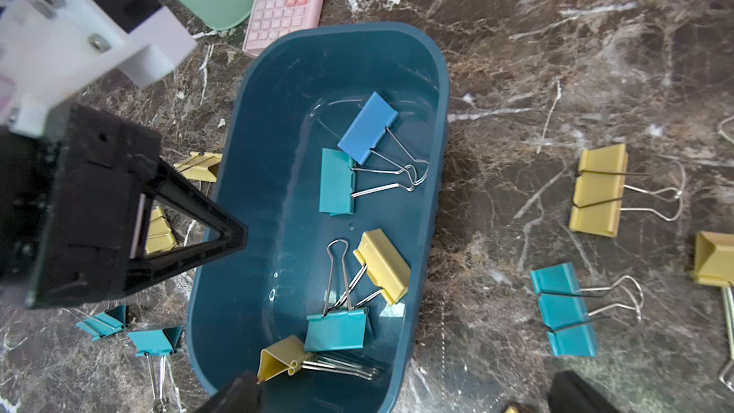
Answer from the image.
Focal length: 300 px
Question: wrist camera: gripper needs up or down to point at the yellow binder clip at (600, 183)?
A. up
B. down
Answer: A

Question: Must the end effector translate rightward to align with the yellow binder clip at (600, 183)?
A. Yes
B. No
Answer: A

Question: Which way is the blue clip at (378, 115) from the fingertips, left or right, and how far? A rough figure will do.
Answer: left: 20 millimetres

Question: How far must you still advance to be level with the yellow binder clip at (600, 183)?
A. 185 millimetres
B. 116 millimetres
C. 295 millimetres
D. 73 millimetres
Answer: B

